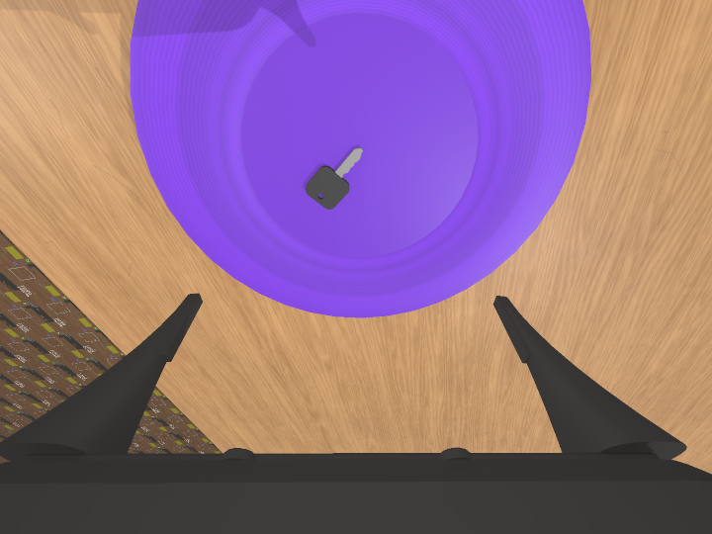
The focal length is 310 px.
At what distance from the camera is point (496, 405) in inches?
14.75

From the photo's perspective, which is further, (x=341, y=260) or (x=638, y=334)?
(x=638, y=334)

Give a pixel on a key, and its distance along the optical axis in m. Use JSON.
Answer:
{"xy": [332, 182], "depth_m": 0.200}

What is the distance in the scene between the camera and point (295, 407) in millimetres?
379

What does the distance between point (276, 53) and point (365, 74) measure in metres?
0.048

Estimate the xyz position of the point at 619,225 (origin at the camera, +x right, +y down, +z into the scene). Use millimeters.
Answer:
(194, -30, 227)

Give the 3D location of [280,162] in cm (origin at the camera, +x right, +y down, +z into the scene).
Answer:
(-4.8, -6.6, 19.6)

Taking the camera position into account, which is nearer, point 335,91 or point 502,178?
point 335,91

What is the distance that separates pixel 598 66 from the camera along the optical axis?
0.168m

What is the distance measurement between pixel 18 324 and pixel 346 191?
1792 millimetres

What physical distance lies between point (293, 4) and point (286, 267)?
15.6 centimetres

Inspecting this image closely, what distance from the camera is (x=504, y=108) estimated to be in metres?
0.173

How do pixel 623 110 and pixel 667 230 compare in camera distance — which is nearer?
pixel 623 110

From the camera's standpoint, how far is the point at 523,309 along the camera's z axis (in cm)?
27.7

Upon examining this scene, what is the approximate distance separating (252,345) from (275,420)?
0.149 meters

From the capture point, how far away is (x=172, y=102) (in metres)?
0.167

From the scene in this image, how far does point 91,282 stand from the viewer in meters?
0.260

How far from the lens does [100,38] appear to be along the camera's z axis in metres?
0.161

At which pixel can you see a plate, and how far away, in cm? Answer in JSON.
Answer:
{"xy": [383, 86], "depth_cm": 17.0}
